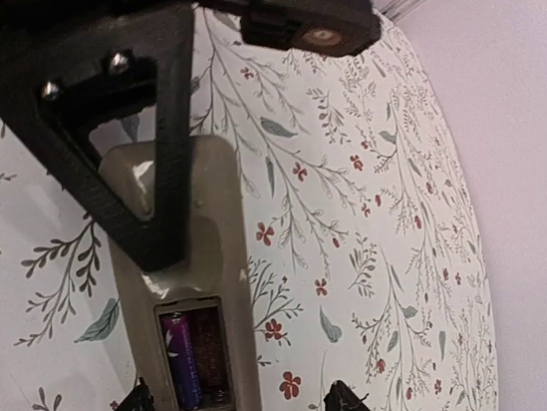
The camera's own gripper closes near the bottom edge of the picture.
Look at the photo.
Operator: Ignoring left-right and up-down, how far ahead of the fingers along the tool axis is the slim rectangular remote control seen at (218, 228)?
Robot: Approximately 4.0 centimeters
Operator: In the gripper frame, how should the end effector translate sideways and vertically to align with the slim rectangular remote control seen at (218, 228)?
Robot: Left 0.6 centimeters / up 3.8 centimeters
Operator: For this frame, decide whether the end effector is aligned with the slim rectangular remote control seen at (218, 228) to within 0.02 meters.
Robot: No
